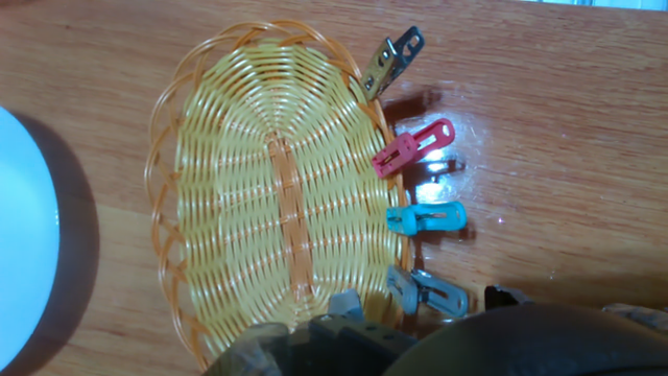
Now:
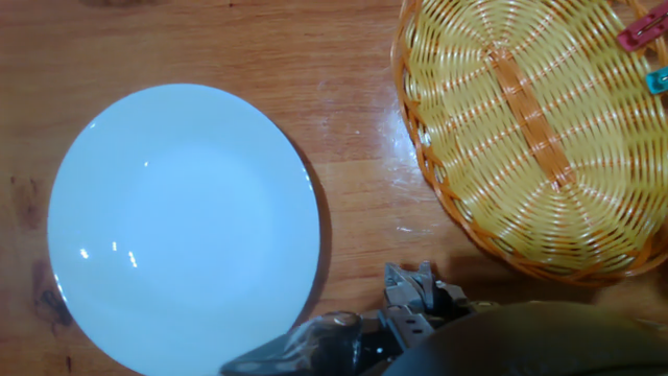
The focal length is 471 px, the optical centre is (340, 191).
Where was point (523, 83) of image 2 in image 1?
[295, 180]
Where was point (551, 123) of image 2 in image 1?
[308, 229]
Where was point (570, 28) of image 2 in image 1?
[348, 139]
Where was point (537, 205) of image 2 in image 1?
[272, 311]
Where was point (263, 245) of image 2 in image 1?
[30, 273]
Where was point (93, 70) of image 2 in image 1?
out of view
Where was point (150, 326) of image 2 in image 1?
out of view
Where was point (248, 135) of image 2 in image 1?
[31, 161]
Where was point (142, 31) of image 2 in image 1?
out of view
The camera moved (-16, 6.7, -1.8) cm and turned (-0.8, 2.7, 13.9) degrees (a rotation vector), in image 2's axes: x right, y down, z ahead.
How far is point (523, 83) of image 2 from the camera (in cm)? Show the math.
Match in image 1: (295, 180)
Lens distortion: small
Corrected for the turn = (295, 180) rotated by (0.8, -2.7, -13.9) degrees = (271, 187)
Shift in x = 271 - 523 = -252 px
Pixels from centre = 271 - 340 = -69 px
Depth = (focal length * move right - pixels from centre * move ahead) / shift = (471 * (-16) - (-69) * (-1.8)) / (-252) = (-7536 - 124.2) / (-252) = -7660.2 / (-252) = 30.4 cm
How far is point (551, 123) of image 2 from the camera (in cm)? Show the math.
Match in image 1: (308, 229)
Lens distortion: small
Corrected for the turn = (308, 229) rotated by (0.8, -2.7, -13.9) degrees = (295, 232)
Shift in x = 295 - 551 = -256 px
Pixels from centre = 295 - 340 = -45 px
Depth = (focal length * move right - pixels from centre * move ahead) / shift = (471 * (-16) - (-45) * (-1.8)) / (-256) = (-7536 - 81) / (-256) = -7617 / (-256) = 29.8 cm
